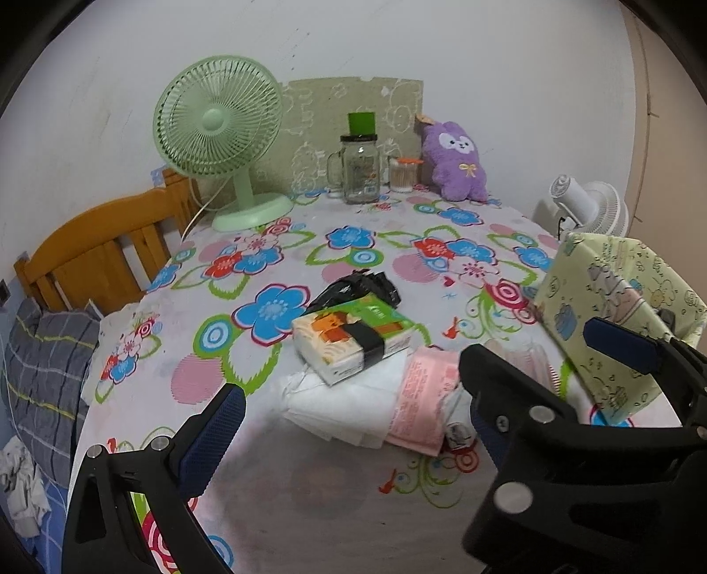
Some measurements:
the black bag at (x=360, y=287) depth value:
23.7 centimetres
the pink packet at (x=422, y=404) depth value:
17.4 centimetres
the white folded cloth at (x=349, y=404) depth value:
16.1 centimetres
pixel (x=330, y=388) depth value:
16.8 centimetres
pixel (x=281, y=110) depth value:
33.4 centimetres
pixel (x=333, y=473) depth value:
14.8 centimetres
